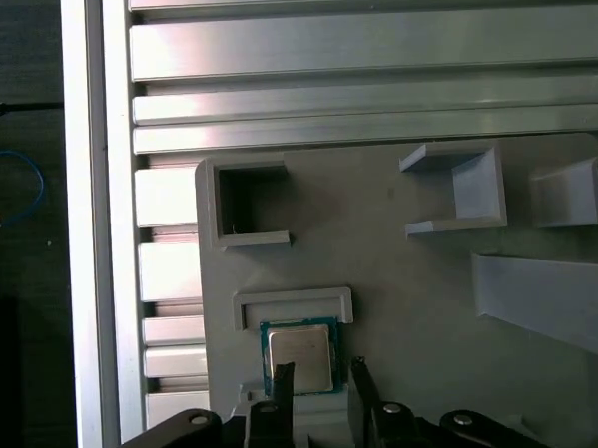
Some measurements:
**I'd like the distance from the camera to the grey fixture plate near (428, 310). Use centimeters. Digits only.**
20.4

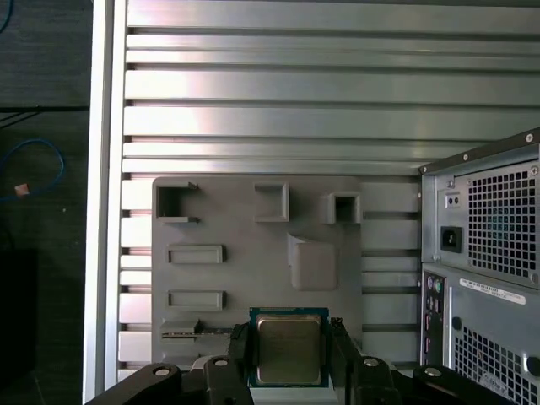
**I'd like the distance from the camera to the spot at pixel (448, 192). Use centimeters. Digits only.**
32.6

